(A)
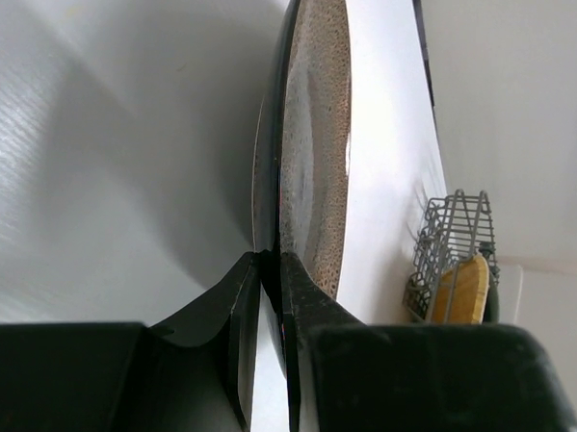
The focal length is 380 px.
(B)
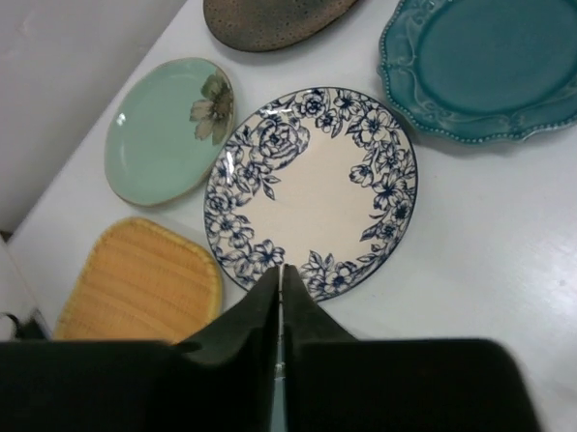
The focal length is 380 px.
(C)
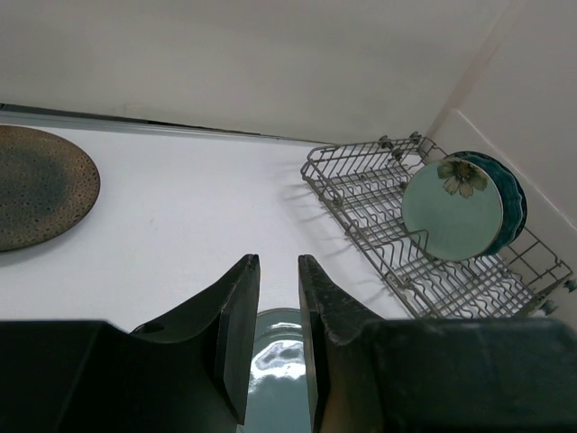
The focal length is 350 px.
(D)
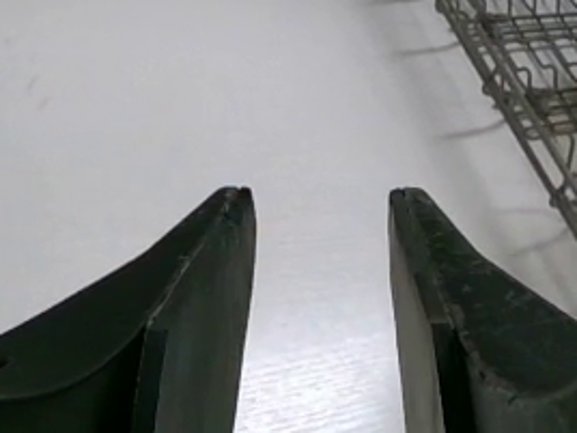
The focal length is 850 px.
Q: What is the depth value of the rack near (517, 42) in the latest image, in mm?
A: 709
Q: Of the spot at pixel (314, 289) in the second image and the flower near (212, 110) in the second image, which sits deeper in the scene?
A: flower near (212, 110) in the second image
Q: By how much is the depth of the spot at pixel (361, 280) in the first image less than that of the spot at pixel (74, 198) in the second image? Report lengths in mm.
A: 110
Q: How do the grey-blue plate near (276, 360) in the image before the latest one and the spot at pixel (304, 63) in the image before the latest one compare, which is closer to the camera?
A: grey-blue plate near (276, 360) in the image before the latest one
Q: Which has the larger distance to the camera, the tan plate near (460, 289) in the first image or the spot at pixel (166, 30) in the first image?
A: tan plate near (460, 289) in the first image
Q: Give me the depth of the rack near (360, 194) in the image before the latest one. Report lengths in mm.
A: 782
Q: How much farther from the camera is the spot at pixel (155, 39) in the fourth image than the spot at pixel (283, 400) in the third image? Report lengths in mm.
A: 158
